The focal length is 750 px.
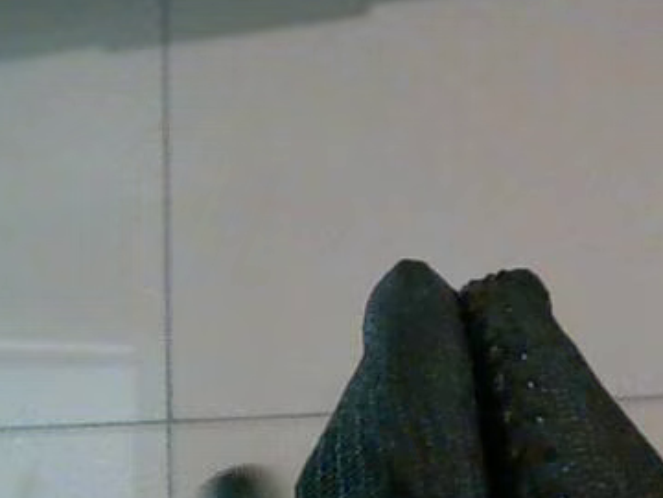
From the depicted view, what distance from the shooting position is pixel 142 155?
760 mm

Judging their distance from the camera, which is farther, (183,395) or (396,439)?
(183,395)

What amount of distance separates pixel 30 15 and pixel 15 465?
482 mm

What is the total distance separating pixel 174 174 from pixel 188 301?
5.02 inches

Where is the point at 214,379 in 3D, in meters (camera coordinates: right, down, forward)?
(-0.107, 0.120, 0.696)

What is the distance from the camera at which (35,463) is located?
0.742 m

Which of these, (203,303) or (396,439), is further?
(203,303)

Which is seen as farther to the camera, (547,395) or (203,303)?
(203,303)

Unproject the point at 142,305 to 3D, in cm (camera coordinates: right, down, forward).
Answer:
(-18.0, 5.4, 73.0)

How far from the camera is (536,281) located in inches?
3.59

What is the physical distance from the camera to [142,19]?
0.793 metres

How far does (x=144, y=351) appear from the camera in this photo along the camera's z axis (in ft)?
2.370

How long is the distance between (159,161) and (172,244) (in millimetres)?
87

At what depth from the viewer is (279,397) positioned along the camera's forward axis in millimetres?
675

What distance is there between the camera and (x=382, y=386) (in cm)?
6.8

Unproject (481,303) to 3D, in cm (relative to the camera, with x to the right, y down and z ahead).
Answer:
(1.7, 0.6, 8.5)

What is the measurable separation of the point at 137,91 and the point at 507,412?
2.507ft

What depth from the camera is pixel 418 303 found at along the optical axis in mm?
81

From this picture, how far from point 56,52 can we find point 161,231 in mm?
255

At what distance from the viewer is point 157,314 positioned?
28.48 inches
